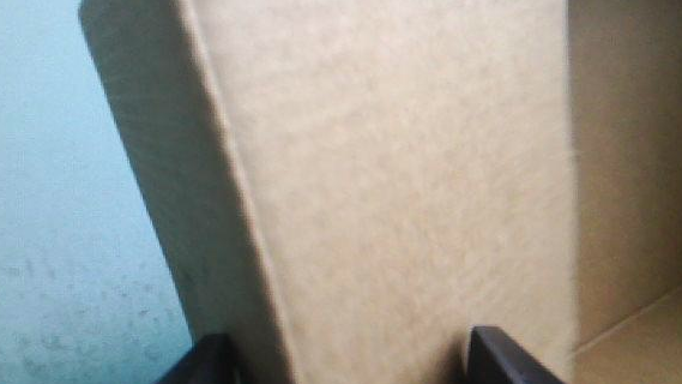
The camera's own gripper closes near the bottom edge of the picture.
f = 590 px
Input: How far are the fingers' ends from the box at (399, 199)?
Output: About 3.9 cm.
